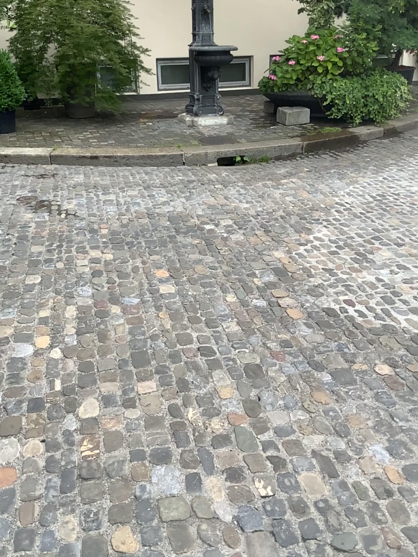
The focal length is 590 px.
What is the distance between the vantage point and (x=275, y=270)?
3906 mm

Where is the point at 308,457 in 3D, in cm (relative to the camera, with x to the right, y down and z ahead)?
(38, 69, 223)

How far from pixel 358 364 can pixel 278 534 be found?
3.80 ft

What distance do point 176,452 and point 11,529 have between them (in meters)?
0.65

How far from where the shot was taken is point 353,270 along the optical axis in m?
3.91

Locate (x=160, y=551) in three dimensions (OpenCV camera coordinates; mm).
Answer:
(-154, 859, 1832)

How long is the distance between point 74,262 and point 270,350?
1671 millimetres

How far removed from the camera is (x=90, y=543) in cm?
186

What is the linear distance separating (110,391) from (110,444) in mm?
364

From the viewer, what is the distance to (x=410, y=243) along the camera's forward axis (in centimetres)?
437

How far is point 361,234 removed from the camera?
4539 millimetres

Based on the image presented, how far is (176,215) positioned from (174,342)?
2112 mm

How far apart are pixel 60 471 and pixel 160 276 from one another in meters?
1.83

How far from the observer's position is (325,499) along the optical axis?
2.04 meters

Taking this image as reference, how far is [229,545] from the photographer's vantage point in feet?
6.08

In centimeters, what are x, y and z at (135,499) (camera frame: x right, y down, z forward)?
(-26, 77, 204)

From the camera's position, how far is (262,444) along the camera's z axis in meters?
2.31

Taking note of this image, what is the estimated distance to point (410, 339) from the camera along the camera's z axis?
3070mm
